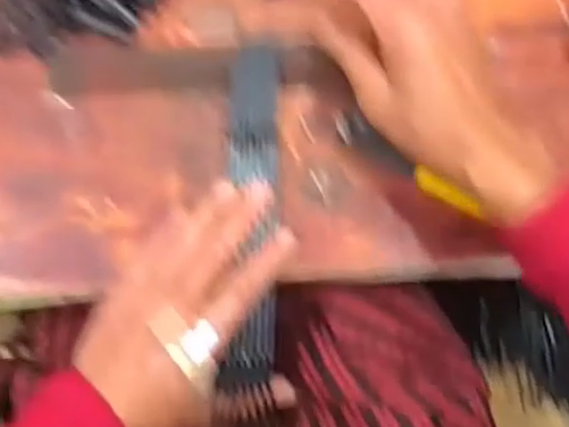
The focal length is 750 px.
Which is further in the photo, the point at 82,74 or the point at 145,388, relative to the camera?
the point at 82,74

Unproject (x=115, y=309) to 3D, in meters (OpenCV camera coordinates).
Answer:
(-0.102, 0.058, 0.444)

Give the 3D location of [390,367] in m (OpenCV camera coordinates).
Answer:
(0.082, 0.120, 0.586)

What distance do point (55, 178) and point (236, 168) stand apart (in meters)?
0.12

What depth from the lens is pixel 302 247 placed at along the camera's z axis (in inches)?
18.76

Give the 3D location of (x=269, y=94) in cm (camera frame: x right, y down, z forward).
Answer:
(-1.0, -7.6, 47.9)

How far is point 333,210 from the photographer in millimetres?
482

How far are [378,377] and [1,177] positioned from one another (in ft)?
1.05

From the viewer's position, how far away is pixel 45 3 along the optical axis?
19.25 inches

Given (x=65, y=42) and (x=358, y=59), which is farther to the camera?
(x=65, y=42)

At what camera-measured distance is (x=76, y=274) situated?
48.0 centimetres

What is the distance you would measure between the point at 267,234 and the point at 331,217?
0.141 ft

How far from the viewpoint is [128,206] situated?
0.47 meters

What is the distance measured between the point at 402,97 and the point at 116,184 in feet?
0.61

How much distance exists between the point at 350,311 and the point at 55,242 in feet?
0.76

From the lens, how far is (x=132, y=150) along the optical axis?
47.2 centimetres

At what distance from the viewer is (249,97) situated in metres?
0.48

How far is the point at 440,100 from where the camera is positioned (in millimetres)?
410

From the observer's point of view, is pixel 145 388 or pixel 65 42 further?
pixel 65 42

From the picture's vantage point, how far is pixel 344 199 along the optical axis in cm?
49.0

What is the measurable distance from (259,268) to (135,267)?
0.07 metres
